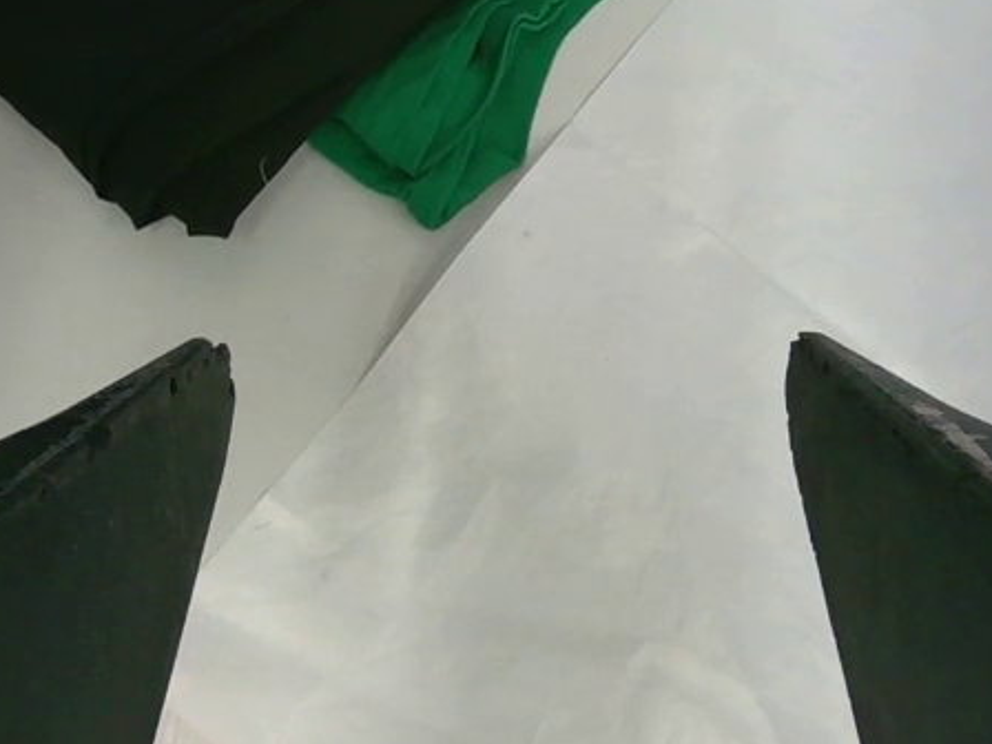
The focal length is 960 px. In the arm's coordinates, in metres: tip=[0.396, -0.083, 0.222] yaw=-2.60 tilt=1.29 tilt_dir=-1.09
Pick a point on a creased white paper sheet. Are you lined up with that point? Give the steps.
Creased white paper sheet: at (897, 158)
Going straight down, the gripper lands at: (388, 517)
Error right in the picture ≈ 0.221 m
Error up in the picture ≈ 0.161 m
Picture right, in the arm's axes = (cos(yaw), sin(yaw)) = (cos(-2.60), sin(-2.60)) = (-0.857, -0.516)
Picture up, in the arm's axes = (-sin(yaw), cos(yaw)) = (0.516, -0.857)
Move = error right × picture right + error up × picture up = 0.221 × (-0.857, -0.516) + 0.161 × (0.516, -0.857) = (-0.106, -0.252) m
Goal = tip + move = (0.396, -0.083) + (-0.106, -0.252) = (0.290, -0.335) m
Length of the move = √((-0.106)² + (-0.252)²) = 0.273 m
Lined up (within 0.02 m)? 0.273 ≥ 0.02, so no
